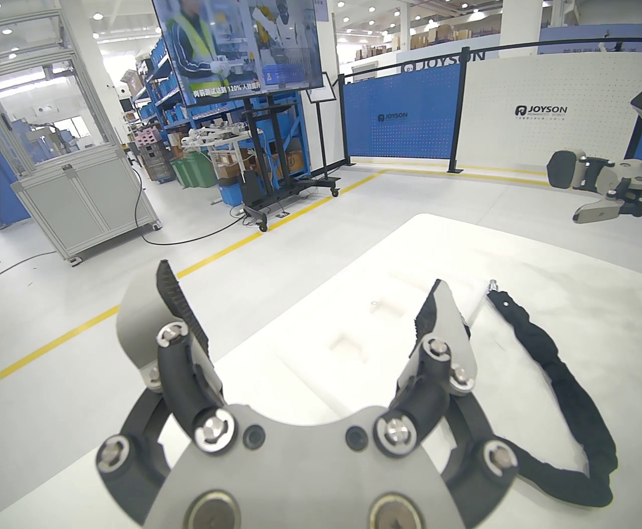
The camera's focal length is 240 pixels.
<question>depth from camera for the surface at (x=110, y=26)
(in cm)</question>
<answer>369.0 centimetres</answer>
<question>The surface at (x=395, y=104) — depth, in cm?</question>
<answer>281.1 centimetres</answer>
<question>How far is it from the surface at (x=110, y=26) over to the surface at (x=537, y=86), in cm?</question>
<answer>657.0 centimetres</answer>
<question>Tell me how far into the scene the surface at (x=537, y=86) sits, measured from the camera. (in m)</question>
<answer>1.945 metres</answer>
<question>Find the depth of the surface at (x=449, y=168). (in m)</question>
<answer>2.763 metres</answer>
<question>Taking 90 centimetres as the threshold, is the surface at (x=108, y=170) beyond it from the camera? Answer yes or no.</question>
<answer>yes</answer>
